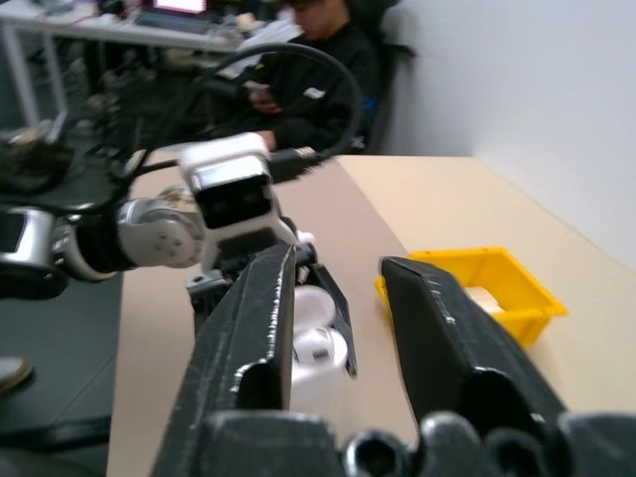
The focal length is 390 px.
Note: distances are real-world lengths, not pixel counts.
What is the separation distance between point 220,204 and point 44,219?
0.21 meters

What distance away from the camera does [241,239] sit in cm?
23.3

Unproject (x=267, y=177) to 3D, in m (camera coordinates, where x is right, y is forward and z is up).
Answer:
(-0.024, 0.214, 0.032)

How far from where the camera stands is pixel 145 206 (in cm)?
31.2

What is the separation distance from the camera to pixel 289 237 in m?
0.24

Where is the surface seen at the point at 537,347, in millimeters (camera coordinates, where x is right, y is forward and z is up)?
(255, 443, -125)

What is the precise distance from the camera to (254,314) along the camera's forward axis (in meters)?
0.06

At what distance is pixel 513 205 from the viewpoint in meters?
0.77

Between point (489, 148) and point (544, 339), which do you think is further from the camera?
point (489, 148)

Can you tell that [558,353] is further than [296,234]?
Yes

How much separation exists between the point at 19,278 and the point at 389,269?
0.33m

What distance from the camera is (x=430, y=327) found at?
0.226 feet

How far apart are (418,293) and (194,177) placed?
15.6 cm

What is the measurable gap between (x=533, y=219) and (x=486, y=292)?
1.056 feet

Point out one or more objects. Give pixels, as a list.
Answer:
- person [318,88]

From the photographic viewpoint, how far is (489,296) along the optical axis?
477 mm

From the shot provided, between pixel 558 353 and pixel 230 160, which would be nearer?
pixel 230 160

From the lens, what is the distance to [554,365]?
0.43m
